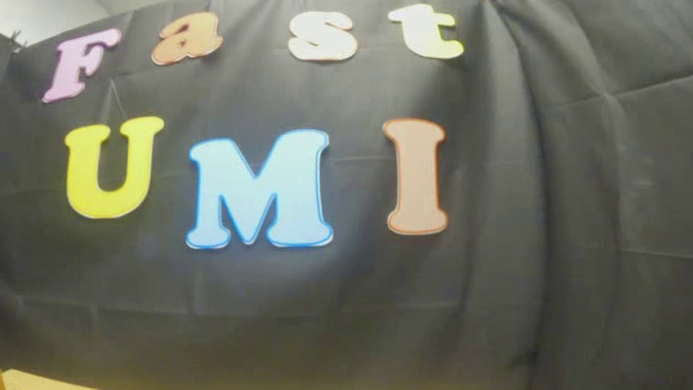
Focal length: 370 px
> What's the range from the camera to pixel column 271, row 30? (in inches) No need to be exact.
39 inches
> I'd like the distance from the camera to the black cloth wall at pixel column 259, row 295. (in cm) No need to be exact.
75 centimetres
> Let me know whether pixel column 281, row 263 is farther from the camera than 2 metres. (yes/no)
no
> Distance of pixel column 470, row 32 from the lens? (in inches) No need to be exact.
39 inches
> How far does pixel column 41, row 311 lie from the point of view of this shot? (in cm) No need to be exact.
71 centimetres
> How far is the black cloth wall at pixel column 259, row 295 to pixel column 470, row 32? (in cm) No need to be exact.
107 centimetres
